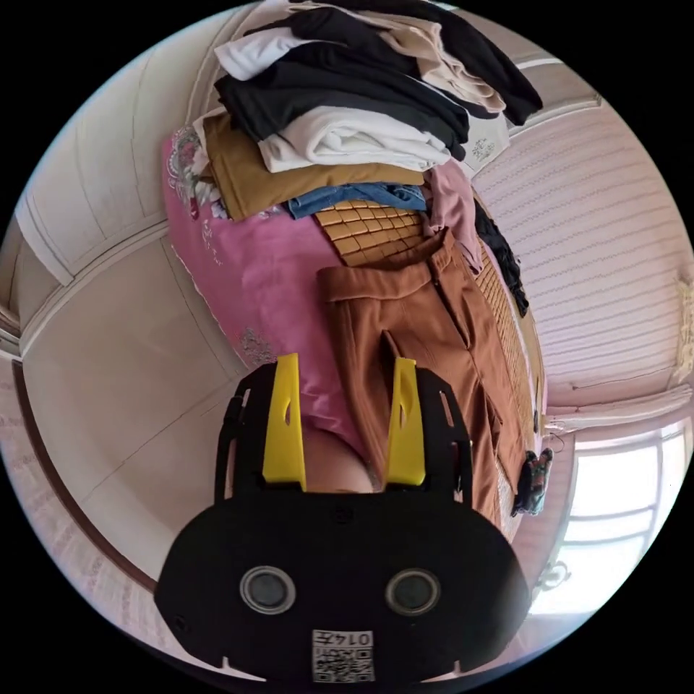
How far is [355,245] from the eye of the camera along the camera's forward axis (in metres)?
0.239

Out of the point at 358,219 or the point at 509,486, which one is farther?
the point at 509,486

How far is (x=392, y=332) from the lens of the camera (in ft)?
0.754

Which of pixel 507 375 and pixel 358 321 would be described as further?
pixel 507 375

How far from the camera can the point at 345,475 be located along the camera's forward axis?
0.201 metres

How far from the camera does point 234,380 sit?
0.562 metres

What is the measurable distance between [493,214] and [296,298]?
1.932 meters

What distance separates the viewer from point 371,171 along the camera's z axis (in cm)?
18.5

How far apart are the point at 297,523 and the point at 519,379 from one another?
3.122 feet

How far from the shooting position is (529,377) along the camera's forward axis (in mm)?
838

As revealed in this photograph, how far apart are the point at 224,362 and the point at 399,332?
0.539m

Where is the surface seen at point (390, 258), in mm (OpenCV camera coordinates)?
(59, -137, 269)

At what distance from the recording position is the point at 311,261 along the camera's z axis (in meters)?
0.208

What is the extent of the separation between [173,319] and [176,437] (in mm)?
348

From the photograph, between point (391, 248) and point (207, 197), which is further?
point (391, 248)

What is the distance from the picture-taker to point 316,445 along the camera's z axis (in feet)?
0.715

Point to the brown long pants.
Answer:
(426,325)

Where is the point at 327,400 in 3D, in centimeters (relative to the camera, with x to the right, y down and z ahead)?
(-2.4, 5.0, 21.6)
